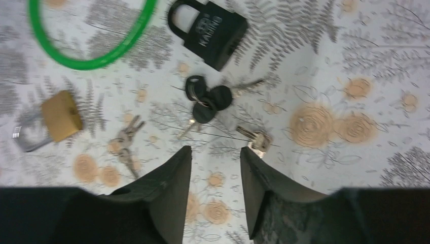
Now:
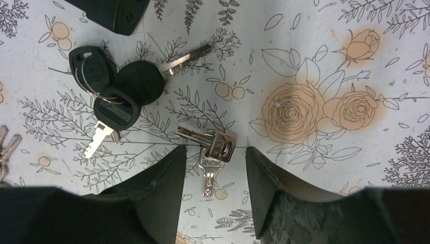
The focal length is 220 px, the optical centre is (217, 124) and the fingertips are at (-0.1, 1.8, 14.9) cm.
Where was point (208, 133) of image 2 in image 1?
[256, 133]
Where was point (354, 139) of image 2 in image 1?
[355, 149]
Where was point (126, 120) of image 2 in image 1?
[208, 118]
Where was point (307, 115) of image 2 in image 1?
[321, 129]
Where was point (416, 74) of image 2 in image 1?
[397, 109]
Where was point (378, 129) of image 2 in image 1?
[373, 145]
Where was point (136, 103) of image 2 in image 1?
[215, 108]
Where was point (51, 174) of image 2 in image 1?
[154, 148]
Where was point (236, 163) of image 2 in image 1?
[271, 156]
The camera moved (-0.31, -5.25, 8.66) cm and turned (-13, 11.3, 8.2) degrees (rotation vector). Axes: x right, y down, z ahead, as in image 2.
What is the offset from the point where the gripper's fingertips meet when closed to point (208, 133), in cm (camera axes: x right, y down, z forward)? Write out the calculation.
In image 1: (256, 133)
Lens distortion: small
Without the rotation = (256, 133) rotated by (13, -11.3, -8.2) degrees = (210, 80)
Disparity in y = 80 - 133 = -53 px
Pixels from centre = 80 - 124 = -44 px
Depth = (focal length * move down - pixels from centre * move ahead) / disparity = (220 * (-5.25) - (-44) * 8.66) / (-53) = (-1155 - (-381.04)) / (-53) = -773.96 / (-53) = 14.6 cm
Right of the camera = (x - centre x) * depth / focal length = (208 - 217) * 14.6 / 220 = -0.6 cm
Down from the camera = (y - centre y) * depth / focal length = (133 - 124) * 14.6 / 220 = 0.6 cm
Offset = (right, down, depth) - fingertips = (-0.6, 0.6, 14.6) - (-0.1, 1.8, 14.9) = (-0.5, -1.2, -0.3) cm
Is that point where the fingertips would close? maybe
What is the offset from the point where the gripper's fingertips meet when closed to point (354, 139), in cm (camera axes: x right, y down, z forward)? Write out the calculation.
In image 1: (355, 149)
Lens distortion: small
Without the rotation = (355, 149) rotated by (13, -11.3, -8.2) degrees = (300, 84)
Disparity in y = 84 - 139 = -55 px
Pixels from centre = 84 - 124 = -40 px
Depth = (focal length * move down - pixels from centre * move ahead) / disparity = (220 * (-5.25) - (-40) * 8.66) / (-55) = (-1155 - (-346.4)) / (-55) = -808.6 / (-55) = 14.7 cm
Right of the camera ≈ 9.3 cm
Down from the camera ≈ 1.0 cm
Offset = (right, down, depth) - fingertips = (9.3, 1.0, 14.7) - (-0.1, 1.8, 14.9) = (9.4, -0.8, -0.2) cm
Is that point where the fingertips would close? no
